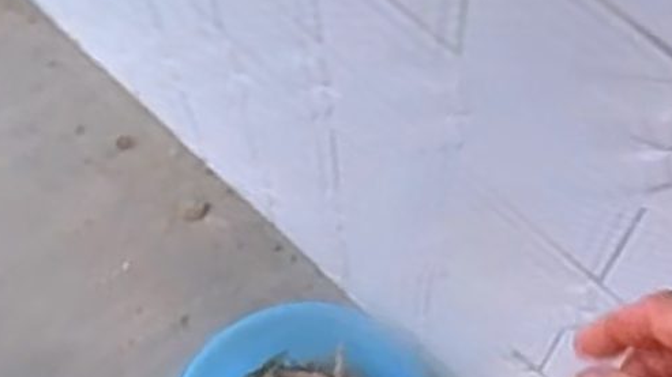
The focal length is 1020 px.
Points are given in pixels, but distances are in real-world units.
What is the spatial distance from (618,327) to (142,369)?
40.49 inches

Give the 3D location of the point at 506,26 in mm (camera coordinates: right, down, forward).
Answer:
(89, -84, 533)

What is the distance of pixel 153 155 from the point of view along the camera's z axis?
1.399 metres

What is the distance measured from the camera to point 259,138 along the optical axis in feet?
3.540

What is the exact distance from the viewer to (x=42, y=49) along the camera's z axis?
1479 mm

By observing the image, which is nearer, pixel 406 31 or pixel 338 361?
pixel 406 31

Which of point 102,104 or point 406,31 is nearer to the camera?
point 406,31

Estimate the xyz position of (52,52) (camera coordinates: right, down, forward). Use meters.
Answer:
(-0.402, -0.192, 1.478)

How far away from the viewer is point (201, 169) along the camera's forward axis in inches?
54.39

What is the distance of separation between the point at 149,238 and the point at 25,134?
0.244m

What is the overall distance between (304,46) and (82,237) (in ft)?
2.315

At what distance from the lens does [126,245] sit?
136.4 cm

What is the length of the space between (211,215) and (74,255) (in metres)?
0.189

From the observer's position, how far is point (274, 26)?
2.563 ft

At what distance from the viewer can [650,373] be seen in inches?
14.64

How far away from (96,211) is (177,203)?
11.1 centimetres

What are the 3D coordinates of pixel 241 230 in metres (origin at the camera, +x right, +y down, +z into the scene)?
(-0.124, 0.056, 1.348)

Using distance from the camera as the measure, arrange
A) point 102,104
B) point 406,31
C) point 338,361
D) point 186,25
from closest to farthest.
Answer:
point 406,31 < point 186,25 < point 338,361 < point 102,104

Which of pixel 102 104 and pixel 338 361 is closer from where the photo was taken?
pixel 338 361

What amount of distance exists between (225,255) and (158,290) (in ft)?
0.325

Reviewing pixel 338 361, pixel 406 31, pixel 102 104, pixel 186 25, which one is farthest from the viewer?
pixel 102 104

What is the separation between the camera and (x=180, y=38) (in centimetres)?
102.9

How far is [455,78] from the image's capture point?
23.96 inches
